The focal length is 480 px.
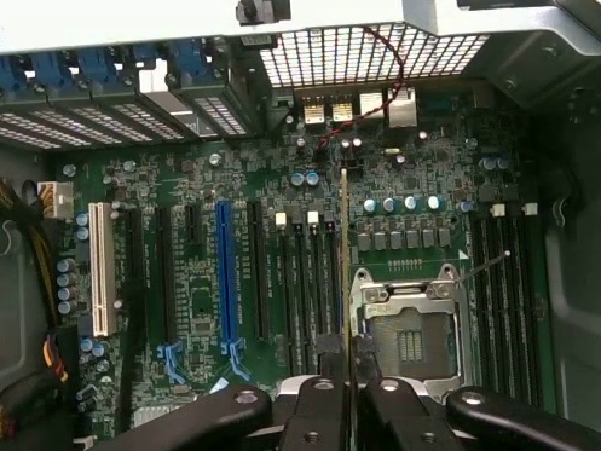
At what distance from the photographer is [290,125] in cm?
32.1

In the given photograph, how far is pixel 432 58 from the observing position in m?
0.25

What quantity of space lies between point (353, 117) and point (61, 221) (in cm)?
21.0

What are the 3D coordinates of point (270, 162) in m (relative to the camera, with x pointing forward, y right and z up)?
(0.322, -0.020, 0.043)

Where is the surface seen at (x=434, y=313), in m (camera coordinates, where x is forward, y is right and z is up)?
(0.310, 0.088, -0.057)

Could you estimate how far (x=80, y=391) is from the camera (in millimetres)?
319

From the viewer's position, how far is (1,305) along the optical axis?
0.931ft

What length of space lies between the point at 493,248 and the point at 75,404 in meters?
0.29

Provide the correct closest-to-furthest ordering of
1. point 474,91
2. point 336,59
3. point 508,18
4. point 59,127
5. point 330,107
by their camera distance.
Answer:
point 508,18, point 336,59, point 59,127, point 474,91, point 330,107

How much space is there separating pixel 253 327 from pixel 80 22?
0.687ft

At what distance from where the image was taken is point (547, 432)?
89mm

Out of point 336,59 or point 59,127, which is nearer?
point 336,59

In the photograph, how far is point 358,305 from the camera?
1.028 feet

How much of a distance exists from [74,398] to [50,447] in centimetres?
3.9

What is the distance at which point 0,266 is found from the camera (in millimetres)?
284

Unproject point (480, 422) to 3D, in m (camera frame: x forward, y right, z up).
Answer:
(0.096, 0.036, -0.040)

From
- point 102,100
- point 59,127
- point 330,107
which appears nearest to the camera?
point 102,100

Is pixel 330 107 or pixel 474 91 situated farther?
pixel 330 107

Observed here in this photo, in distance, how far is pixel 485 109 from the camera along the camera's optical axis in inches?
12.36

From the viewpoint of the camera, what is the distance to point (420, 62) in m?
0.25

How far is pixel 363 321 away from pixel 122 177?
18.9 cm

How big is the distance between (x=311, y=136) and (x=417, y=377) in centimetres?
17.4

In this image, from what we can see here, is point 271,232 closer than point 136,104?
No
